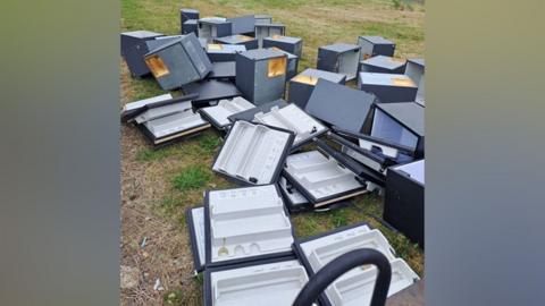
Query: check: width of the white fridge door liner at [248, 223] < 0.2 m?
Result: no
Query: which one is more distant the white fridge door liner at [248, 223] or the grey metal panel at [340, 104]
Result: the grey metal panel
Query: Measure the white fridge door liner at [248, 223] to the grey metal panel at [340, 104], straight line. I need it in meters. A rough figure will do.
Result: 1.3 m
